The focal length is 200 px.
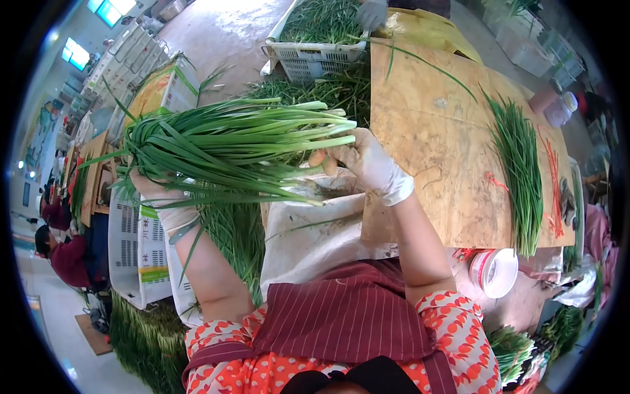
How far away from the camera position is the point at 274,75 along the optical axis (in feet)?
3.45

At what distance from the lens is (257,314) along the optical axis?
242mm

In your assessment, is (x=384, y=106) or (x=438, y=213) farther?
(x=384, y=106)

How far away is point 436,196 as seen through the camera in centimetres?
36.5

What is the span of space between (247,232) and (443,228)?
1.975ft

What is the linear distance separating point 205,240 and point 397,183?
0.28 m

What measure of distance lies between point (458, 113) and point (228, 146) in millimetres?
520

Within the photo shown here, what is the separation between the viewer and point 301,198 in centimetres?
27.5

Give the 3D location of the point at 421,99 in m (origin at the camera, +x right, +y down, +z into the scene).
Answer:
(0.258, -0.241, 0.412)

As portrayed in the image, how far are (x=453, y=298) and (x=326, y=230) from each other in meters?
0.30

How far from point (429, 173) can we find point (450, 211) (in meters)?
0.09

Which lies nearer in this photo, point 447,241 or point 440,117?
point 447,241

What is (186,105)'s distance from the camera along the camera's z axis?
100.4cm

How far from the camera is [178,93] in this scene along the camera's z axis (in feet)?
2.94

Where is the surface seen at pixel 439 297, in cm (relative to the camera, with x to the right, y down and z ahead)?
(16.1, 13.4, 20.5)

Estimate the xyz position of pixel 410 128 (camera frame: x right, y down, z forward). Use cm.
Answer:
(20.9, -15.1, 40.2)

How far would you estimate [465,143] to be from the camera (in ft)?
1.23

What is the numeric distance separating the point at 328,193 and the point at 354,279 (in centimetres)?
26.3

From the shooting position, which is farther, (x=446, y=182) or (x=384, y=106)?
(x=384, y=106)

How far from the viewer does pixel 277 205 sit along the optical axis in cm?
46.2

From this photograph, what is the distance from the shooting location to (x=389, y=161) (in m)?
0.23
